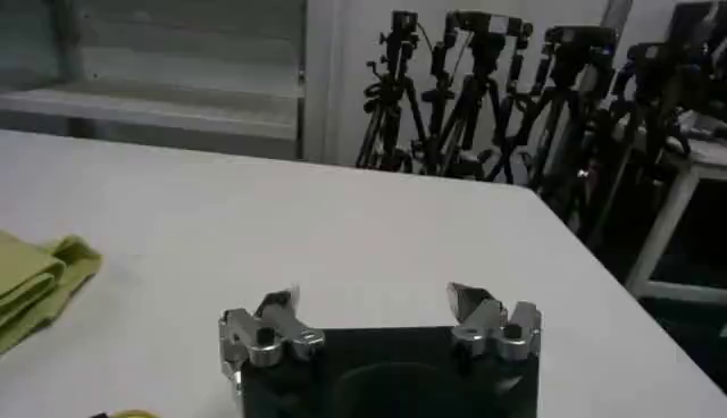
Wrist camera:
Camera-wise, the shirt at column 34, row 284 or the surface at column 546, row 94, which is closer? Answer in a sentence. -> Pretty sure it's the shirt at column 34, row 284.
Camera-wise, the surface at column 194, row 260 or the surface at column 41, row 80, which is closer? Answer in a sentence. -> Pretty sure it's the surface at column 194, row 260.
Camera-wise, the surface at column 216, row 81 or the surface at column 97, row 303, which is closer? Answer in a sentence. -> Pretty sure it's the surface at column 97, row 303.
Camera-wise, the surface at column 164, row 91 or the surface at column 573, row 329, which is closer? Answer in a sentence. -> Pretty sure it's the surface at column 573, row 329.
